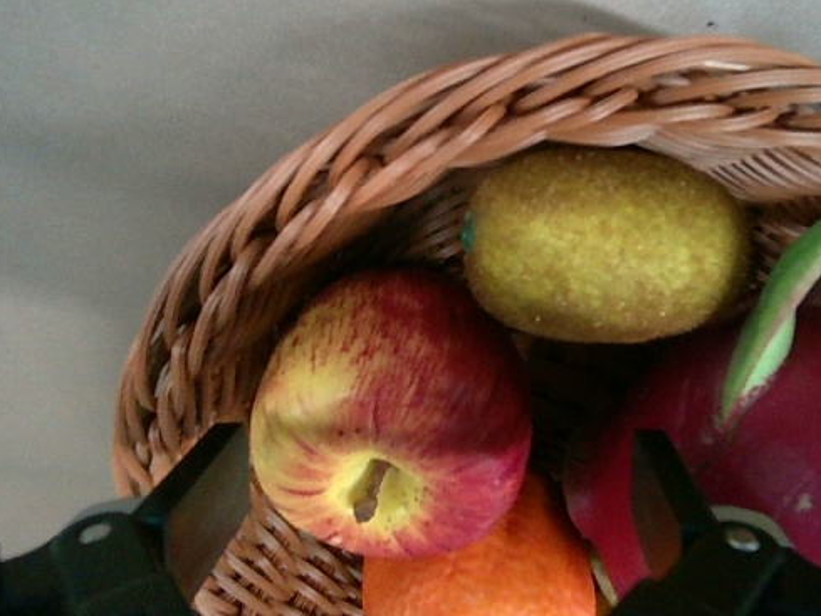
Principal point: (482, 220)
(1) Express the location of the yellow-green kiwi relative to the camera as a 3D vector in cm, with the axes being x right, y up, z forward.
Solution: (2.5, -0.5, 13.5)
(2) What translation vector, in cm, points from the camera to the apple? Axes: x right, y up, z forward.
Solution: (-2.0, -4.2, 14.2)
